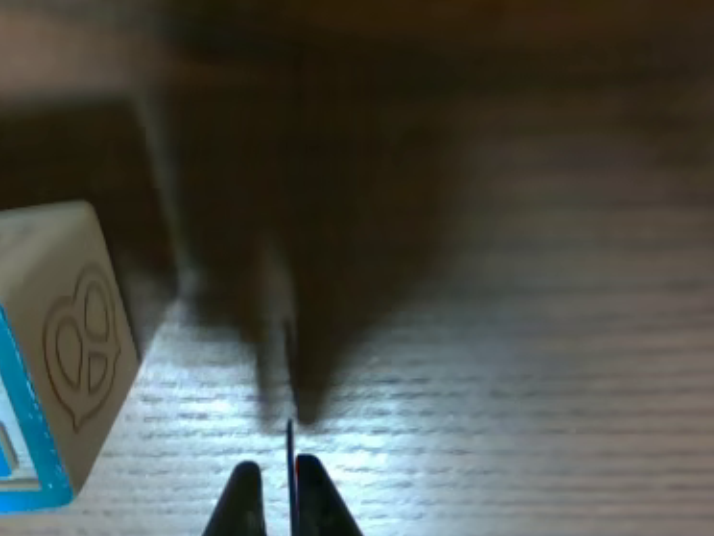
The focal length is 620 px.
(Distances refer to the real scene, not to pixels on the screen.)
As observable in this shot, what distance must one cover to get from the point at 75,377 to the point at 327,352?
0.127 ft

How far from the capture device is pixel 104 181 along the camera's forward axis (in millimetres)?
86

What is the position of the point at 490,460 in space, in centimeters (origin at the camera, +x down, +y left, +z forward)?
(3.2, -2.2, 10.8)

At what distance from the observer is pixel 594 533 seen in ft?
0.376

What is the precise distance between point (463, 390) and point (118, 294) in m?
0.056

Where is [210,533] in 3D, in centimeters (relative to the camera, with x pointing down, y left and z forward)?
(3.1, 1.7, 6.9)

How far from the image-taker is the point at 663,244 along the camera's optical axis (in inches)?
3.68

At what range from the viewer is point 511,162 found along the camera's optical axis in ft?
0.288

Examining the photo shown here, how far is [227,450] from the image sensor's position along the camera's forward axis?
105 millimetres

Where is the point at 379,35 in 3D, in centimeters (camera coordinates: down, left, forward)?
(-2.9, -0.2, 8.1)

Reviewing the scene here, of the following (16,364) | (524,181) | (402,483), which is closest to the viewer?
(16,364)

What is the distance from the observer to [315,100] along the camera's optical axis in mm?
83

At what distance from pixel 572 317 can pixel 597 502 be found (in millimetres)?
37

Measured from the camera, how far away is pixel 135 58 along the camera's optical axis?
80 mm

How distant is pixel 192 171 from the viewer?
0.282 ft

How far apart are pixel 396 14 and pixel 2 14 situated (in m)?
0.051

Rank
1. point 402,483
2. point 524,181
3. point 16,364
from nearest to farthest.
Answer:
point 16,364 < point 524,181 < point 402,483

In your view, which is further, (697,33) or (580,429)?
(580,429)

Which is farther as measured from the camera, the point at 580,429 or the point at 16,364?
the point at 580,429

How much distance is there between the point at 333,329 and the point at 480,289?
2.3 centimetres

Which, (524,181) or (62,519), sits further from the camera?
(62,519)

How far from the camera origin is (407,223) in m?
0.091

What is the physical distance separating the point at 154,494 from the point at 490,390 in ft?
0.204
